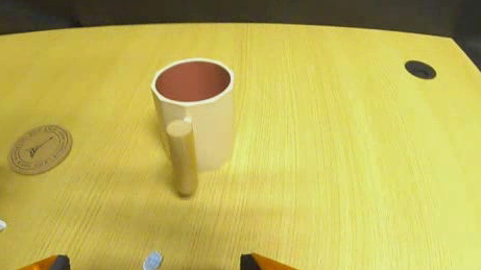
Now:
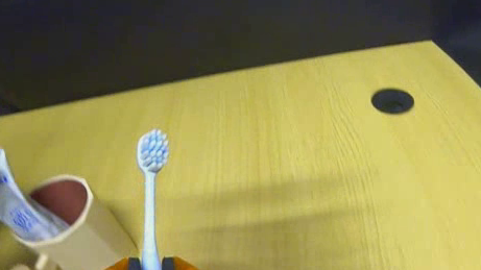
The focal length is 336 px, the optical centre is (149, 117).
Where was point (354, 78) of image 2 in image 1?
[392, 48]
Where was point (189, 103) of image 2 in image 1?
[259, 41]
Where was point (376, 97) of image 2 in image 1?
[408, 64]
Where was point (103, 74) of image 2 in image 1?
[185, 5]
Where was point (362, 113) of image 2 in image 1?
[398, 72]
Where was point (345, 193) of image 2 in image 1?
[387, 121]
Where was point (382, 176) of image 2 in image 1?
[412, 115]
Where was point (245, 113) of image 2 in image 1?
[308, 55]
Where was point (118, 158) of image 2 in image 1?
hidden
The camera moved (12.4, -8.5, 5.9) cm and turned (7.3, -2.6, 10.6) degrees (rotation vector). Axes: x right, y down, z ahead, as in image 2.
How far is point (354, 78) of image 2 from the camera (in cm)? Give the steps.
Match in image 1: (392, 48)
Lens distortion: too large to triangulate
Depth by eye ~ 37.3 cm
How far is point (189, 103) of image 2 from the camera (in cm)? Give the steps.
Match in image 1: (259, 41)
Lens distortion: too large to triangulate
Depth by eye ~ 46.0 cm
